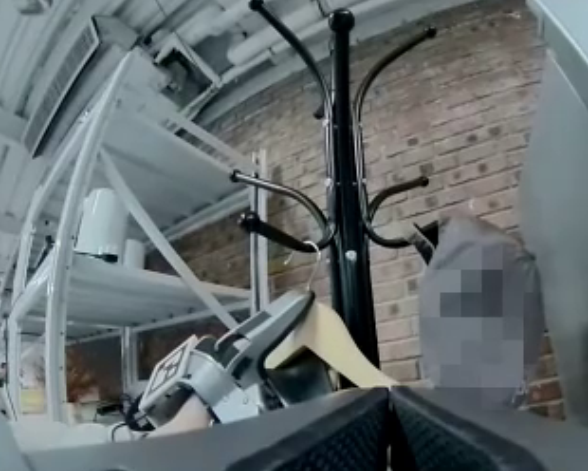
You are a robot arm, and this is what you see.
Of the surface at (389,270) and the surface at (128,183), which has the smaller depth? The surface at (389,270).
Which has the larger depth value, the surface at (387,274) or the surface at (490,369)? The surface at (387,274).
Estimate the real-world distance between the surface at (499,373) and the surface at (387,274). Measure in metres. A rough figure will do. 0.65 m.
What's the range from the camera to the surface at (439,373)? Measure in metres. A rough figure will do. 0.20 m.
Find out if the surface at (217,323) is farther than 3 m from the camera No.
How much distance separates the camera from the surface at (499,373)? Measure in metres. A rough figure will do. 0.18 m.
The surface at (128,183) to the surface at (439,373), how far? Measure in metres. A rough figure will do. 1.22 m.
